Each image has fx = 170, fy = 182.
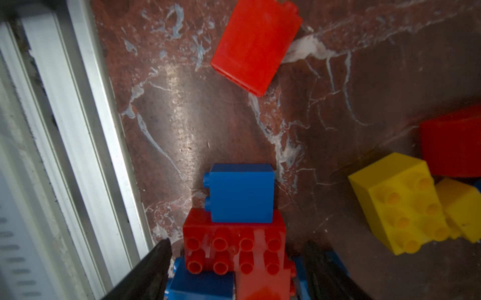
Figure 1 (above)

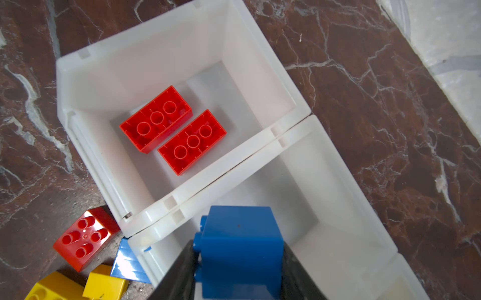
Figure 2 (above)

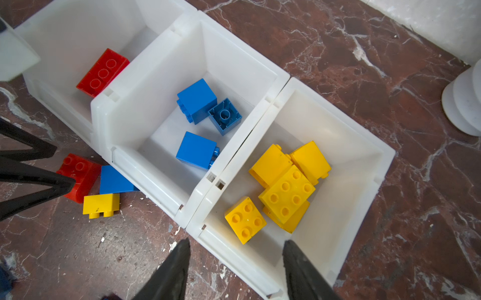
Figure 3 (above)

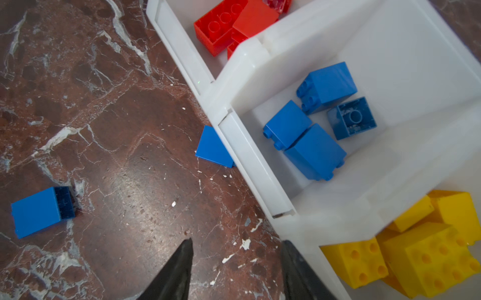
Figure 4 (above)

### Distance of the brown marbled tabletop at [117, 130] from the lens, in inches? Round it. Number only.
7

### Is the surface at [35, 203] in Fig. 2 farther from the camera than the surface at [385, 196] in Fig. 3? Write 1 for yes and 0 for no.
0

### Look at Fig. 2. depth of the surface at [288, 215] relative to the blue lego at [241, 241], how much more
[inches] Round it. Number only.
5

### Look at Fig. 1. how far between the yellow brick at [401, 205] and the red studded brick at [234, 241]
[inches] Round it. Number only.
4

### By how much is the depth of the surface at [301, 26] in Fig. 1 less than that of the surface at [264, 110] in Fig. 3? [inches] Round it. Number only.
3

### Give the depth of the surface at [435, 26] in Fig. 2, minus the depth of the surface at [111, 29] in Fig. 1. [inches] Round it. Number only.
7

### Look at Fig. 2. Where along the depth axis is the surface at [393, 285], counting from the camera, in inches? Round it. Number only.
5

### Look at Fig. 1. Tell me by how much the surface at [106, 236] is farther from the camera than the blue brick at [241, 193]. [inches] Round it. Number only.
1

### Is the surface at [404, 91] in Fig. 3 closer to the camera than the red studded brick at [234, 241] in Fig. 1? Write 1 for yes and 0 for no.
0

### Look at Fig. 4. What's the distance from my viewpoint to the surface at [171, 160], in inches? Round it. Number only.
7

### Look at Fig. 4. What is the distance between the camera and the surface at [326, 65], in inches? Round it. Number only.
8

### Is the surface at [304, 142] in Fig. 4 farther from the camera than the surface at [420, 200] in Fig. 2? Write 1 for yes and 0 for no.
0

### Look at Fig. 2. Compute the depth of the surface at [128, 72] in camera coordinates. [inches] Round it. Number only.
6

